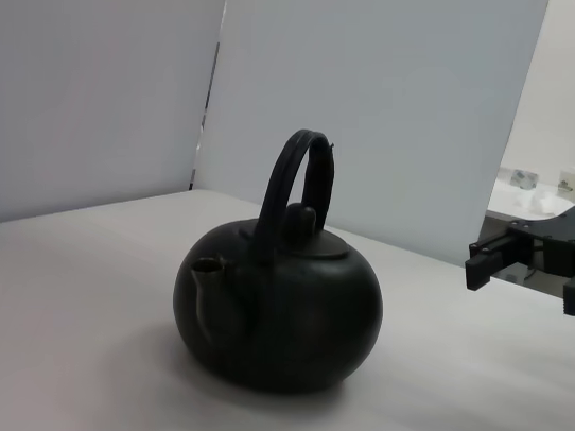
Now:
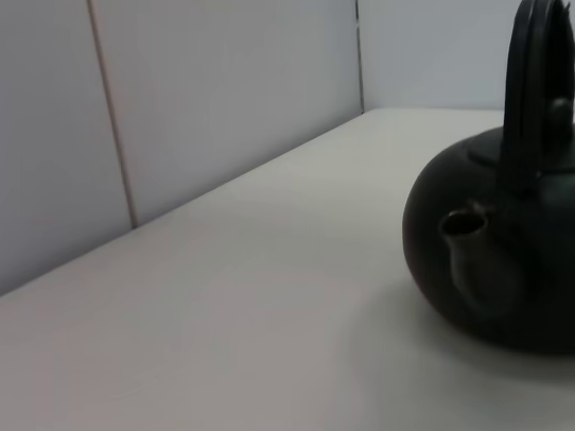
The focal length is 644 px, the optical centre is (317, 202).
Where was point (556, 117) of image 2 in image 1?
[303, 218]
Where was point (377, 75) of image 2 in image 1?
[211, 162]
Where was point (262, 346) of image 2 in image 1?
[32, 347]
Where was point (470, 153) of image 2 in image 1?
[240, 229]
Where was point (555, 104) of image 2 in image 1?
[305, 210]
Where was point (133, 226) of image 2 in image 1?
out of view
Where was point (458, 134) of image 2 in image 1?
hidden
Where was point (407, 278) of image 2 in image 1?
[172, 320]
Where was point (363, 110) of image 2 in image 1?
[190, 188]
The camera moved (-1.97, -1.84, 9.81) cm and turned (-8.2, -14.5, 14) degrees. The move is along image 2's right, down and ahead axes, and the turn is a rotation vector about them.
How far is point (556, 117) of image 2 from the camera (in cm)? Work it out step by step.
Same point in image 1: (303, 218)
Lens distortion: small
With the camera's turn undone = (303, 218) rotated by (8.2, 14.5, -14) degrees = (461, 108)
Disparity in x = 461 - 556 = -95 px
Pixels from centre = 461 - 317 = 144 px
Depth = (focal length × move right - pixels from centre × move ahead) / disparity = (644 × (-1.97) - 144 × 9.81) / (-95) = (-1268.68 - 1412.64) / (-95) = -2681.32 / (-95) = 28.2 cm
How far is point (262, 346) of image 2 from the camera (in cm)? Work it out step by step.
Same point in image 1: (32, 347)
Lens distortion: small
With the camera's turn undone = (32, 347) rotated by (8.2, 14.5, -14) degrees = (242, 286)
Disparity in y = 286 - 346 = -60 px
Pixels from centre = 286 - 202 = 84 px
Depth = (focal length × move down - pixels from centre × move ahead) / disparity = (644 × (-1.84) - 84 × 9.81) / (-60) = (-1184.96 - 824.04) / (-60) = -2009 / (-60) = 33.5 cm
